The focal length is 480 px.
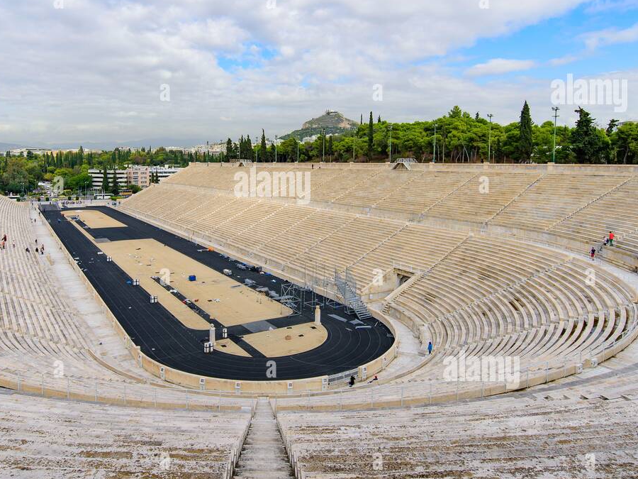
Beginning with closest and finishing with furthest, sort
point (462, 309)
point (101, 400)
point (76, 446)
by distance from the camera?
point (76, 446), point (101, 400), point (462, 309)

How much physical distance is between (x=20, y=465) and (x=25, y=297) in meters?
20.7

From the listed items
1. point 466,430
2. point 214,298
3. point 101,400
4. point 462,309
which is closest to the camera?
point 466,430

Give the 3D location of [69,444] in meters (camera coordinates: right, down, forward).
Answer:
(-3.70, 3.04, 6.89)

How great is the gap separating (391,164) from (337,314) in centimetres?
2671

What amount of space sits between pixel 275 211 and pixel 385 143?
3108 cm

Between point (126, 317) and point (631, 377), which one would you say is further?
point (126, 317)

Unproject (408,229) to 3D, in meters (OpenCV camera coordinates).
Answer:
(6.13, -0.72, 33.91)

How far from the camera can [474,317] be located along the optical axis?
71.3 ft

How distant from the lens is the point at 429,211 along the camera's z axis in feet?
116

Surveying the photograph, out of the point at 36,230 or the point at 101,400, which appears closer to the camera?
the point at 101,400

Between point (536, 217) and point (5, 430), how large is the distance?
2917 cm

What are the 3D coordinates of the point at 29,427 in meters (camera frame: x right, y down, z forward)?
(-4.64, 3.01, 7.35)

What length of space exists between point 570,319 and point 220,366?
1300 cm

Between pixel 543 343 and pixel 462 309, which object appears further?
pixel 462 309

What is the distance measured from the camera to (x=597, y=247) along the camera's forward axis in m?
24.3

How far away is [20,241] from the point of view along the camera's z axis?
3886cm

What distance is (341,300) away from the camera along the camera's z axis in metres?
27.9

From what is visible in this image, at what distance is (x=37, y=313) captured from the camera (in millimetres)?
21534

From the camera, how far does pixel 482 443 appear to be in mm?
7671

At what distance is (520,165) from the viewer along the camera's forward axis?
122ft

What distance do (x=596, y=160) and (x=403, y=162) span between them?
17291mm

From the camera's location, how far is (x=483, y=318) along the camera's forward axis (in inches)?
837
